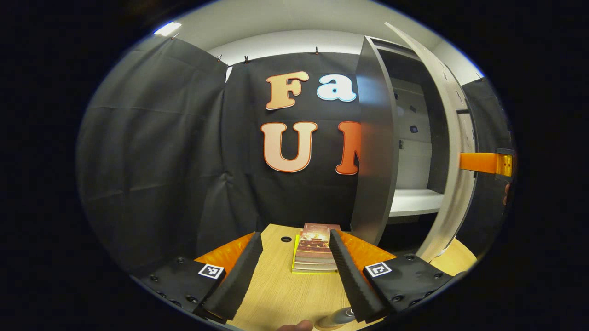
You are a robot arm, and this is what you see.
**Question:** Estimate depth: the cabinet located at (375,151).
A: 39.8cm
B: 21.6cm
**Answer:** A: 39.8cm

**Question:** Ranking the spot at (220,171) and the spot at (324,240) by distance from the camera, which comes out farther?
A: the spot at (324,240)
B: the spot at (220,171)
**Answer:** B: the spot at (220,171)

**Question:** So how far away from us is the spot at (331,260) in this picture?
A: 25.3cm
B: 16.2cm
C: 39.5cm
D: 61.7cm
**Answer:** C: 39.5cm

